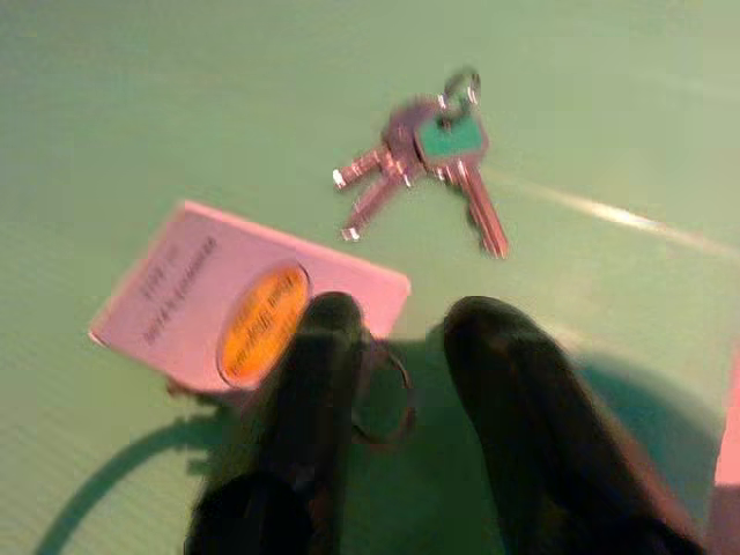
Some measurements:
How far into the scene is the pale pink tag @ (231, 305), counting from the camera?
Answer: Somewhere near 12.9 cm.
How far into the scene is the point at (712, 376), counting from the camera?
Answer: Somewhere near 10.8 cm.
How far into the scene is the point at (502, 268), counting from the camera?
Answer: Somewhere near 12.7 cm.
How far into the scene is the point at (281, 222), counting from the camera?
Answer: Somewhere near 14.0 cm.
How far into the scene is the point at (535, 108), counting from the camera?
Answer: Somewhere near 14.2 cm.
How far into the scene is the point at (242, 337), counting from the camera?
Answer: Somewhere near 12.4 cm.
